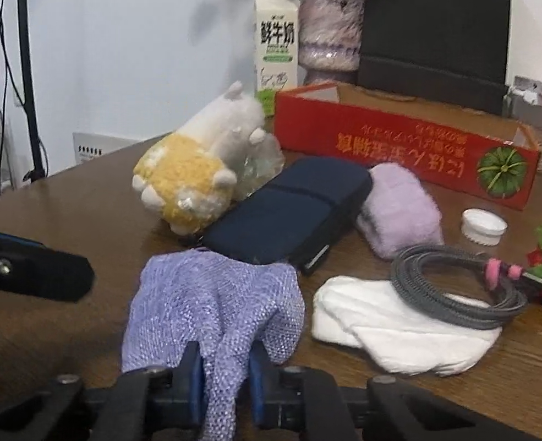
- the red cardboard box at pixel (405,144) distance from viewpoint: 0.439m
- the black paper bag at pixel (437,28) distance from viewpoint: 0.568m
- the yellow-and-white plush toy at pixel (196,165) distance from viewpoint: 0.257m
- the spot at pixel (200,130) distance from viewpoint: 0.302m
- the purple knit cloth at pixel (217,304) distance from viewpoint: 0.141m
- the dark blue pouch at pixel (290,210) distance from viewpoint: 0.267m
